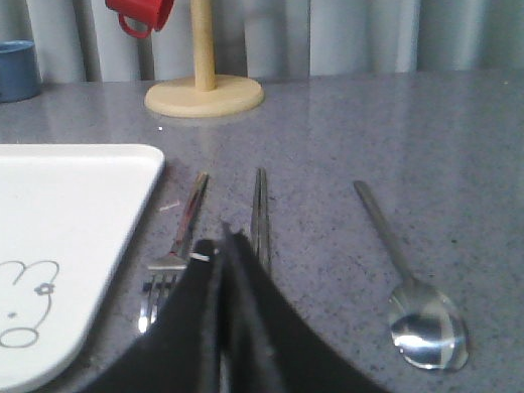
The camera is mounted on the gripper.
The fork near x=164, y=269, relative to the gripper: left side or right side?
left
What's the forward offset of the white plate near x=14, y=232 from the fingertips along the tool axis?
204 mm
How far forward must the end effector still travel before its fingertips draw level with the fork near x=164, y=269?
153 mm
I'm trying to aim at the grey rabbit drawing — tell me the sideways and up/down shift.
119 mm to the left and 113 mm down
How far must I translate sideways so my jaws align with the white plate?
144 mm to the left
